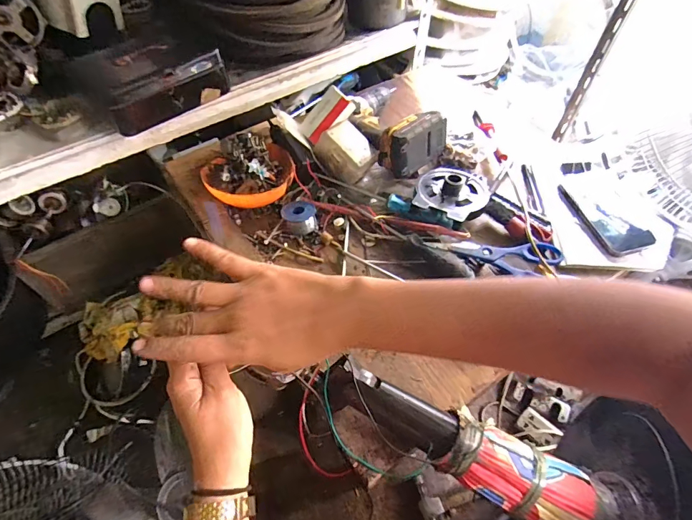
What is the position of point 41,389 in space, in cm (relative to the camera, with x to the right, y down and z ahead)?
(-64.4, 27.2, 84.9)

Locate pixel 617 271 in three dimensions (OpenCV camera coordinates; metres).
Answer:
(0.411, 0.017, 0.607)

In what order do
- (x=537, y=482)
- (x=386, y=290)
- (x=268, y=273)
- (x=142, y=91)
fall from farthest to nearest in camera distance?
(x=142, y=91), (x=537, y=482), (x=268, y=273), (x=386, y=290)

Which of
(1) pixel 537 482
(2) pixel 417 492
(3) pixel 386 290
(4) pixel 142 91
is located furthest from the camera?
(2) pixel 417 492

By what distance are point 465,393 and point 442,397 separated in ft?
0.10

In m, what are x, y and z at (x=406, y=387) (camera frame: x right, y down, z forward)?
(0.077, 0.163, 0.512)

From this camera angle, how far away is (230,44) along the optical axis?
68.5 cm

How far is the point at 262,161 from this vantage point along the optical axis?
645 millimetres

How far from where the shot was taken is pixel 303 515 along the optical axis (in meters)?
0.69

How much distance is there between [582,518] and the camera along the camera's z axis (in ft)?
1.31

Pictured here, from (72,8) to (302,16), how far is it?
372 mm

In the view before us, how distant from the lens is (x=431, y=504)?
69.4cm

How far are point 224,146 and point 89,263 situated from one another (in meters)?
0.38

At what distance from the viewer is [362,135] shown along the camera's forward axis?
0.69 metres

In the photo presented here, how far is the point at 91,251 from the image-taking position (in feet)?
2.54

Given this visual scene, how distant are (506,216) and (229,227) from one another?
1.418 ft

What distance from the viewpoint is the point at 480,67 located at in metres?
1.06

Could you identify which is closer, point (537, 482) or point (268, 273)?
point (268, 273)

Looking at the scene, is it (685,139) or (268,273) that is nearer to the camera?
(268,273)

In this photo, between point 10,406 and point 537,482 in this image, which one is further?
point 10,406

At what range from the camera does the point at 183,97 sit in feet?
2.12

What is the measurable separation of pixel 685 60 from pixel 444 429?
857 millimetres

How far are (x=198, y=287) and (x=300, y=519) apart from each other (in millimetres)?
568
